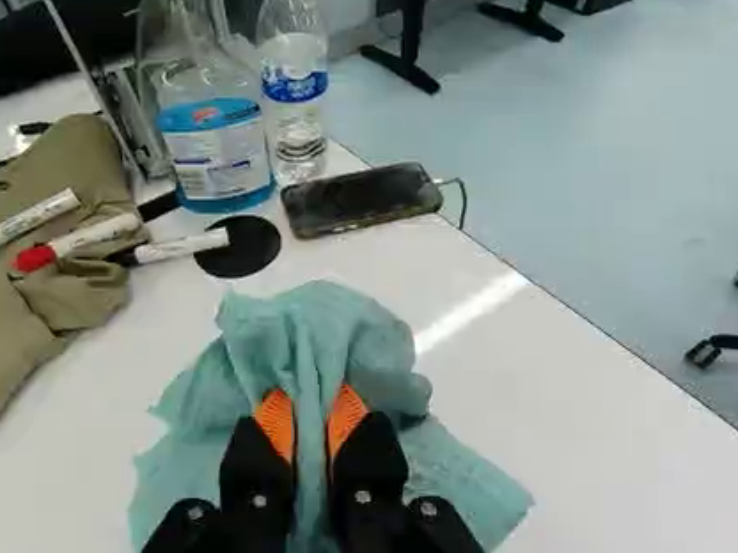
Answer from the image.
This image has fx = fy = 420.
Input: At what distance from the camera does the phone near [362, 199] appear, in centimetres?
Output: 46.5 cm.
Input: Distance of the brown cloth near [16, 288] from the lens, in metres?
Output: 0.334 m.
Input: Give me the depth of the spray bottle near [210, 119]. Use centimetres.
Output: 38.3 cm.
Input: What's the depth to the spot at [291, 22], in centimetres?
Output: 39.2 cm.
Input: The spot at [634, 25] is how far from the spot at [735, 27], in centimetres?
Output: 57.9 cm.
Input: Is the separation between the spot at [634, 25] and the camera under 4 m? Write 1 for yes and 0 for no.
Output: 1
